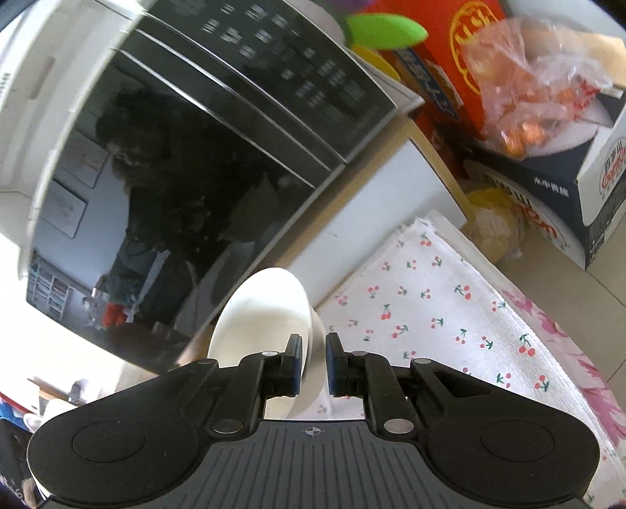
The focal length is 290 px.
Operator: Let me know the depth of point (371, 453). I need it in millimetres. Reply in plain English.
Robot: It's 49 millimetres away.
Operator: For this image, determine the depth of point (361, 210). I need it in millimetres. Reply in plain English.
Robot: Its depth is about 340 millimetres.
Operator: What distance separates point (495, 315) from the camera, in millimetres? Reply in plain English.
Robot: 199 millimetres, roughly.
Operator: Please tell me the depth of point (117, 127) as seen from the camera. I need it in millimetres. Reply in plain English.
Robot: The camera is 196 millimetres from point (117, 127).
